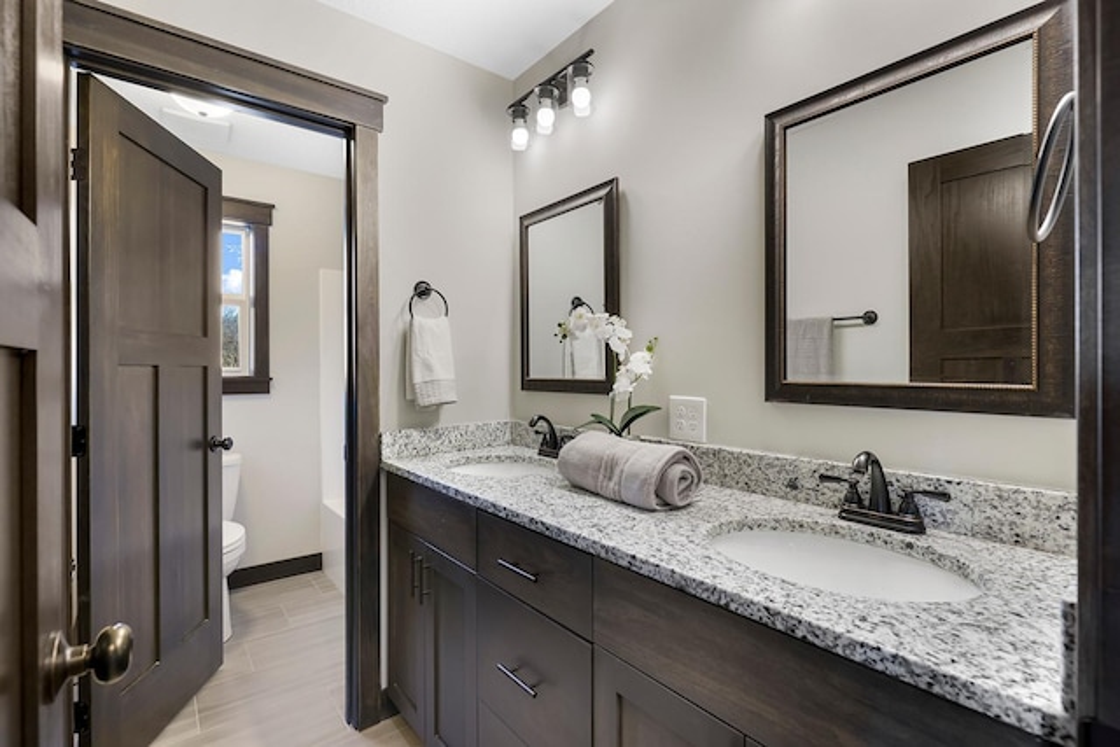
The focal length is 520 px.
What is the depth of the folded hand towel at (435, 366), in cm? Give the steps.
Endpoints: (431, 317), (432, 406)
Actual size ≈ 32.1 cm
Size in pixels = sqrt((432 - 431)^2 + (406 - 317)^2) = 89 px
Depth = focal length * actual size / size in pixels = 520 * 32.1 / 89 = 187.6 cm
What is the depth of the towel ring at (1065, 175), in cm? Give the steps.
Endpoints: (1069, 91), (1041, 242)
Actual size ≈ 17.8 cm
Size in pixels = sqrt((1069 - 1041)^2 + (242 - 91)^2) = 154 px
Depth = focal length * actual size / size in pixels = 520 * 17.8 / 154 = 60.1 cm
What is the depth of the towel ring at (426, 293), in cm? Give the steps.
Endpoints: (407, 303), (448, 303)
Actual size ≈ 15.2 cm
Size in pixels = 448 - 407 = 41 px
Depth = focal length * actual size / size in pixels = 520 * 15.2 / 41 = 192.8 cm
